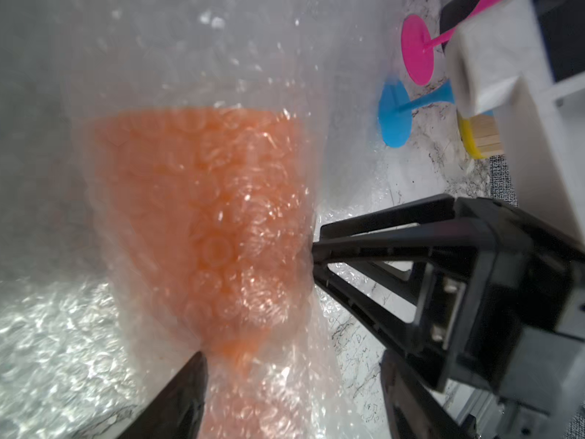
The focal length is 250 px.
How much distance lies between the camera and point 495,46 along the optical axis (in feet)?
0.291

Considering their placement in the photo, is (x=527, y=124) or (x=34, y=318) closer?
(x=527, y=124)

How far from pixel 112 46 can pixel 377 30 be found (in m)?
0.241

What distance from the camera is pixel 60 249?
0.393 feet

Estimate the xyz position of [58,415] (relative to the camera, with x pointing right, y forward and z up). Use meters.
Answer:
(-0.119, 0.121, -0.093)

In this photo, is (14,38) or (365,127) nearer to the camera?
(14,38)

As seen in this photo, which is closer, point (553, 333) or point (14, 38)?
point (553, 333)

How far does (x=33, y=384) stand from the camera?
11.6 cm

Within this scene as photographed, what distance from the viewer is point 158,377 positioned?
13.9 centimetres

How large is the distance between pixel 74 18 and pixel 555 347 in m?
0.227

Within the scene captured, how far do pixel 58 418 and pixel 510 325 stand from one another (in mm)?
204

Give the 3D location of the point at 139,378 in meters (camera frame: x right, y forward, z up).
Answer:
(-0.090, 0.141, -0.087)

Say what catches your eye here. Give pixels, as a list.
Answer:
- orange plastic goblet (204, 213)

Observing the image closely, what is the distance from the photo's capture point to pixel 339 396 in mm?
246

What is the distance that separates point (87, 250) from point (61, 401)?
0.238ft

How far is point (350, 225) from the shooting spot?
5.89 inches

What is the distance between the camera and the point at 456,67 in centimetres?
10.0

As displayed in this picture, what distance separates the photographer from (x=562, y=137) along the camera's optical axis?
0.271 ft
